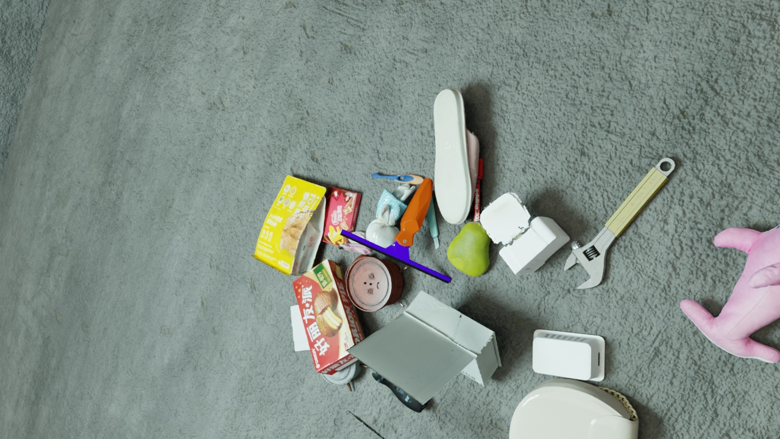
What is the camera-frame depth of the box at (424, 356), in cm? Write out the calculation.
Opposite edges: (409, 303), (487, 383)
Actual size across the line of sight ~ 19.6 cm
Size in pixels = sqrt((487 - 409)**2 + (383 - 303)**2) = 112 px
Focal length ~ 560 px
Distance = focal length * actual size / size in pixels = 560 * 19.6 / 112 = 98.0 cm
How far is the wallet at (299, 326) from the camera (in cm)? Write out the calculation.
Opposite edges: (295, 304), (302, 351)
Actual size across the line of sight ~ 11.5 cm
Size in pixels = sqrt((302 - 295)**2 + (351 - 304)**2) = 48 px
Distance = focal length * actual size / size in pixels = 560 * 11.5 / 48 = 134.2 cm
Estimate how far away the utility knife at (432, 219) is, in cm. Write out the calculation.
Opposite edges: (431, 196), (438, 248)
Actual size across the line of sight ~ 11.2 cm
Size in pixels = sqrt((438 - 431)**2 + (248 - 196)**2) = 52 px
Distance = focal length * actual size / size in pixels = 560 * 11.2 / 52 = 120.6 cm
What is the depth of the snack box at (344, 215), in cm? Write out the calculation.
Opposite edges: (344, 189), (334, 244)
Actual size across the line of sight ~ 13.4 cm
Size in pixels = sqrt((344 - 334)**2 + (244 - 189)**2) = 56 px
Distance = focal length * actual size / size in pixels = 560 * 13.4 / 56 = 134.0 cm
